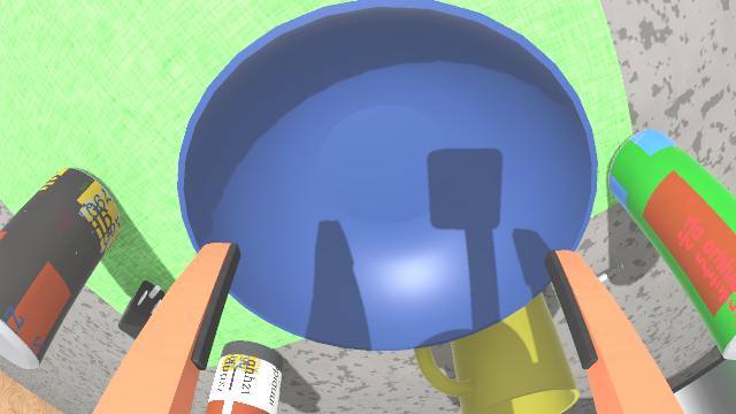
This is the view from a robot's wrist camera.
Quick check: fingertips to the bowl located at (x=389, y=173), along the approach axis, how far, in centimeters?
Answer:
8.3 centimeters
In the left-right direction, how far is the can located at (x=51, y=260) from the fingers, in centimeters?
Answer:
Left: 18.1 centimeters
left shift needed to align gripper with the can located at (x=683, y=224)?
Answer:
No
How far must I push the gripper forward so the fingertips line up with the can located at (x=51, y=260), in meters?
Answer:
0.015 meters
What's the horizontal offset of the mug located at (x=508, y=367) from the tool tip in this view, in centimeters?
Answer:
Right: 7.2 centimeters
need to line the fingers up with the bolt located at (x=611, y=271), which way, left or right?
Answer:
Right
